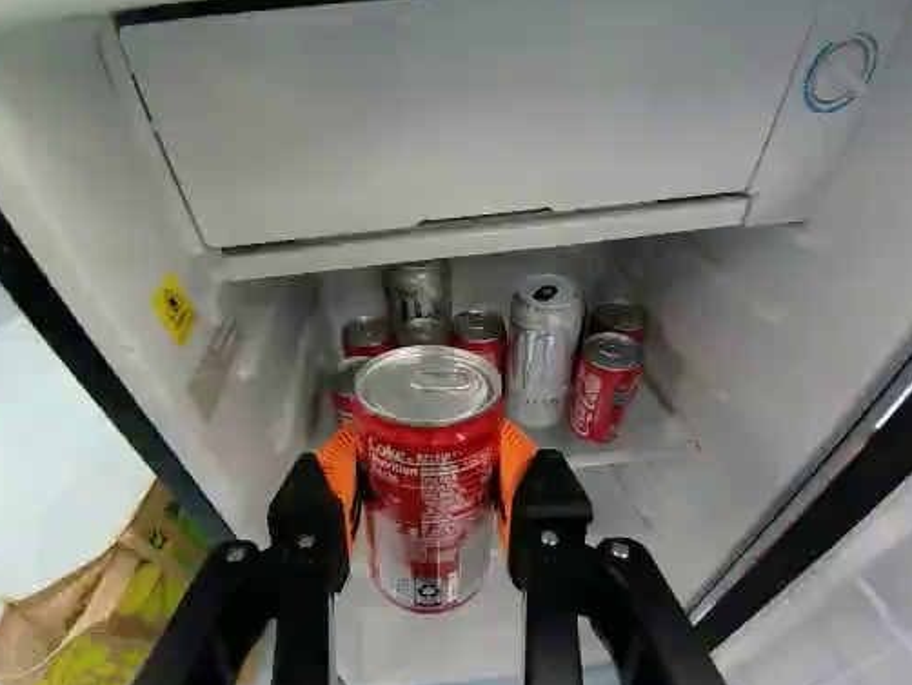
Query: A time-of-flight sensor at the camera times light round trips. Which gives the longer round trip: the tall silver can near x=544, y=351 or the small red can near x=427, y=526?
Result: the tall silver can
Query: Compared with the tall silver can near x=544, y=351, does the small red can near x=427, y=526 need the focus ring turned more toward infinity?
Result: no
